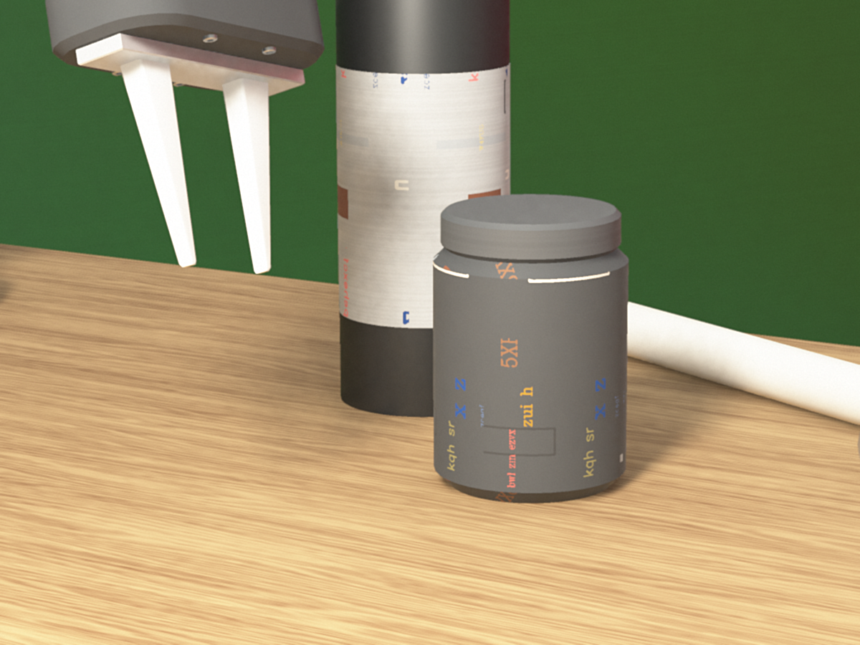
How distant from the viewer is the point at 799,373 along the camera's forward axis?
1.098 meters

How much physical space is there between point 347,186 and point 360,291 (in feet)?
0.150

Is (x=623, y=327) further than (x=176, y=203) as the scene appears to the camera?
Yes

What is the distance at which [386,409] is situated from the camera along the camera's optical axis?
3.631 ft

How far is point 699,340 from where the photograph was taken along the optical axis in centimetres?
115.3

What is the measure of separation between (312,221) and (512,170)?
33.9 cm

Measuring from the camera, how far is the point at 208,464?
1.032 m

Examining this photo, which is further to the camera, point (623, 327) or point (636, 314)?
point (636, 314)

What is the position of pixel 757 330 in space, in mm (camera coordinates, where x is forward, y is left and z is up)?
(4057, -526, -13)

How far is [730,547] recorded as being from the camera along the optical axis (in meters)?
0.922

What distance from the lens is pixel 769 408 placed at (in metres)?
1.116

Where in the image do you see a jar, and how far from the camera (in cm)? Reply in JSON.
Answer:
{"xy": [530, 347], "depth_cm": 95.7}

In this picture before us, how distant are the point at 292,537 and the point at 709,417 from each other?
24.2 centimetres

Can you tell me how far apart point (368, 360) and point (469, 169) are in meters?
0.096

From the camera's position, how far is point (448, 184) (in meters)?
1.082

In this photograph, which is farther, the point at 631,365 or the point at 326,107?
the point at 326,107

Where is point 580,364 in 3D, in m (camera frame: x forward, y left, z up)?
(0.963, -0.057, -0.016)

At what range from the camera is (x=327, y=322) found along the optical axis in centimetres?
128.7
